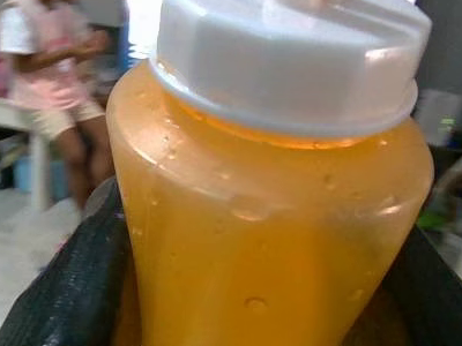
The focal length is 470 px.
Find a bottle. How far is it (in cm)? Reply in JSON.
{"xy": [273, 158], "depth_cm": 5.6}
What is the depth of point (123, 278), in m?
0.064
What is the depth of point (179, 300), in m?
0.066
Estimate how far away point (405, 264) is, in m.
0.069
